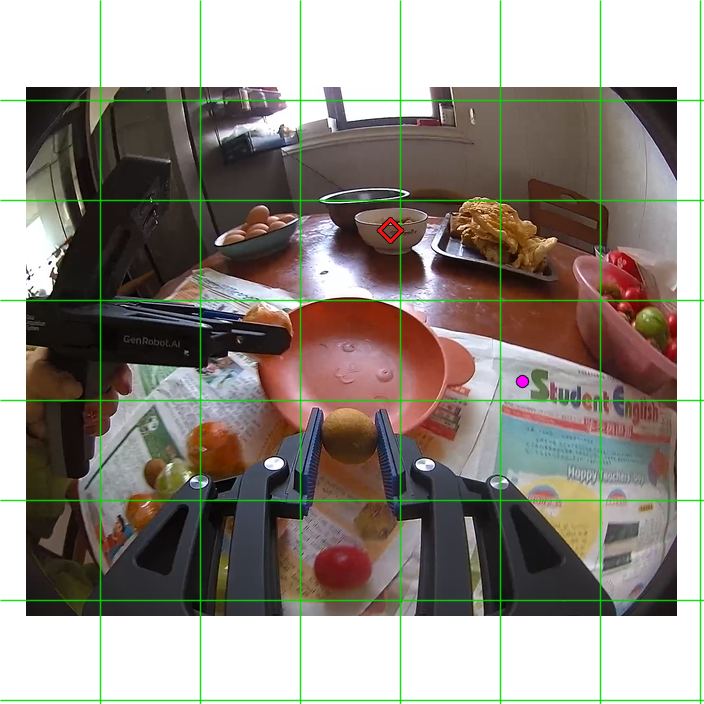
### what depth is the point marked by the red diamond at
Its depth is about 31.1 centimeters.

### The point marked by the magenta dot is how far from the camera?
Close to 17.1 centimeters.

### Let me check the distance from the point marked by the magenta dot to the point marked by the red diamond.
My estimate is 25.5 centimeters.

